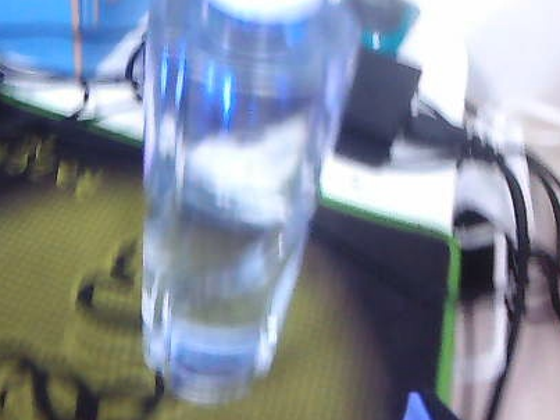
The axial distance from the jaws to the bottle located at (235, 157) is 7.7 cm.
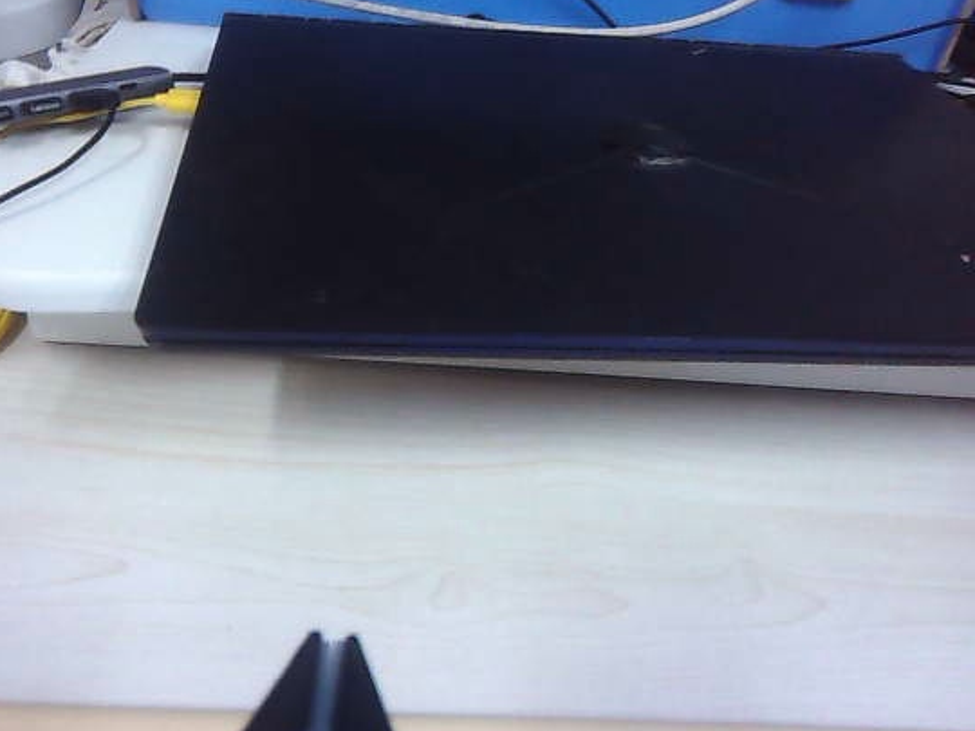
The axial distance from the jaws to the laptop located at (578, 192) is 21.9 cm.
